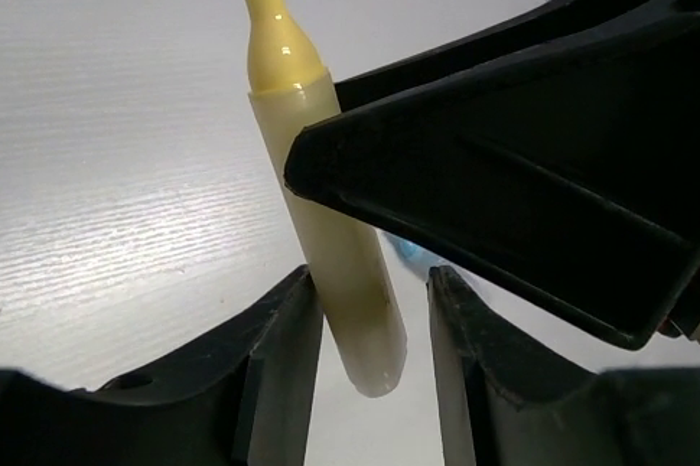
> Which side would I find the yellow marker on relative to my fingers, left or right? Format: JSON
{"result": "left"}
